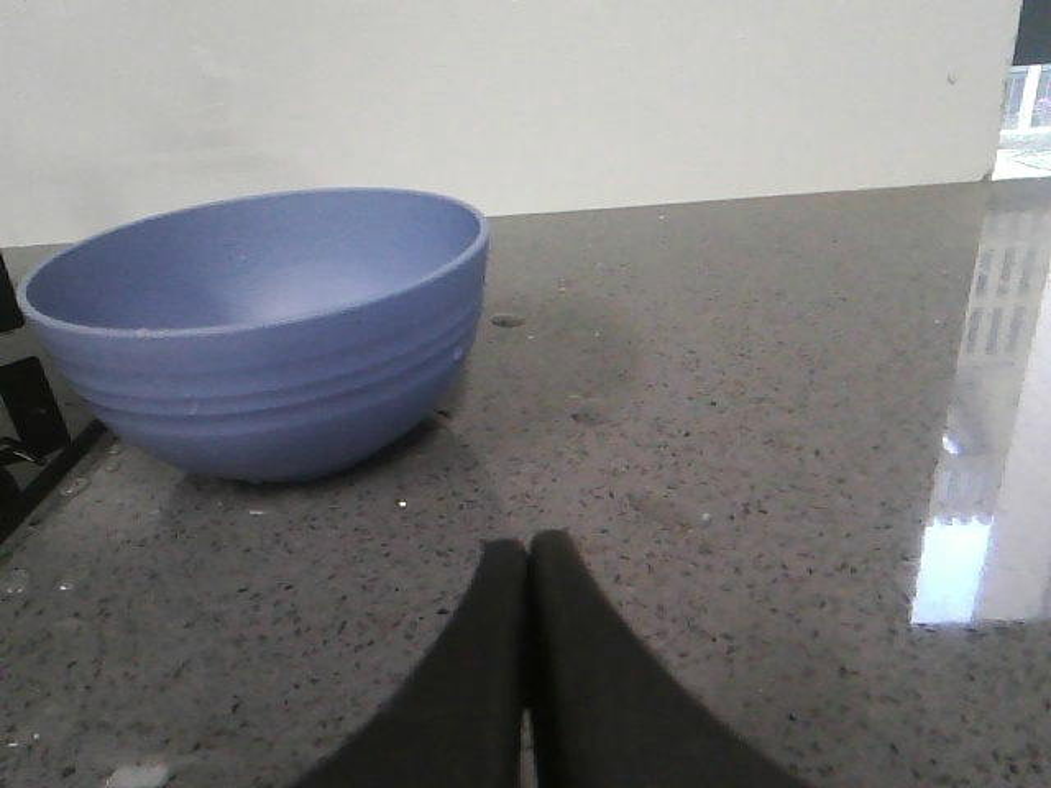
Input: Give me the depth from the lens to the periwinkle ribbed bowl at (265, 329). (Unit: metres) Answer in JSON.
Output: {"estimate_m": 0.204}
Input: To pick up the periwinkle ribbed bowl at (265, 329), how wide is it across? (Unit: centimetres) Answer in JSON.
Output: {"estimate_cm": 12.1}
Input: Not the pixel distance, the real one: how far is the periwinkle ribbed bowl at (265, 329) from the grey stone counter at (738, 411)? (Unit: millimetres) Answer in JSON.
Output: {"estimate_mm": 172}
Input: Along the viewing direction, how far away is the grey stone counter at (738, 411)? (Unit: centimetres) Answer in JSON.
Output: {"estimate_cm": 29.5}
